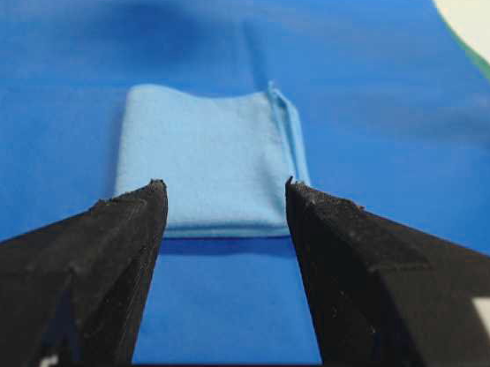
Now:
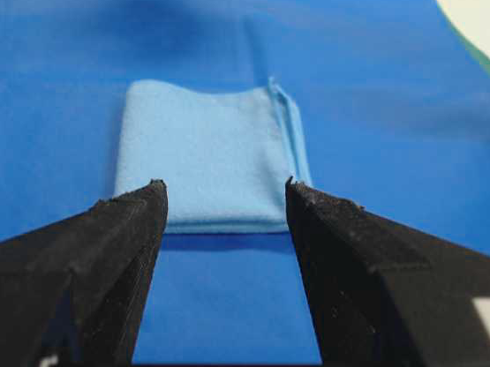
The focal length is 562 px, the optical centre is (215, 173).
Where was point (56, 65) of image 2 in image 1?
[56, 70]
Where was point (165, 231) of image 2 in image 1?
[165, 234]
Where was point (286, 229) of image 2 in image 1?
[286, 233]
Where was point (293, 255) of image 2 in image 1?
[293, 257]
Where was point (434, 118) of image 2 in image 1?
[433, 123]
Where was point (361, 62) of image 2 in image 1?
[360, 66]
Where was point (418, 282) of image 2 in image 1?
on the gripper
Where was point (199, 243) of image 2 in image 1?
[198, 247]
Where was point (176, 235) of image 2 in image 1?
[176, 240]
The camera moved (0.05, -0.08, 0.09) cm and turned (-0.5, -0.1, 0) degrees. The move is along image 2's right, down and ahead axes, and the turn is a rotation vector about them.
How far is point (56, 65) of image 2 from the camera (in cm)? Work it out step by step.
Same point in image 1: (56, 70)
Lens distortion: small
Without the rotation = (56, 70) rotated by (0.5, 0.1, 0) degrees = (57, 65)
Disparity in x = 57 - 56 = 1 px, too small to triangulate
Depth by eye ≈ 52.5 cm
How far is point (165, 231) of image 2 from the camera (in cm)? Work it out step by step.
Same point in image 1: (165, 234)
Lens distortion: small
Without the rotation = (165, 234) rotated by (0.5, 0.1, 0) degrees = (166, 229)
Disparity in y = 229 - 231 = -2 px, too small to triangulate
Depth by eye ≈ 39.6 cm
